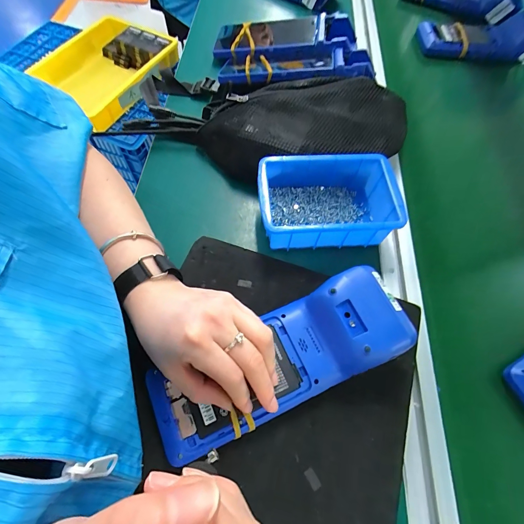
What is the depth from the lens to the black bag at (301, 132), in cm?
37.5
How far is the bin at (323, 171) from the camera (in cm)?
33.5
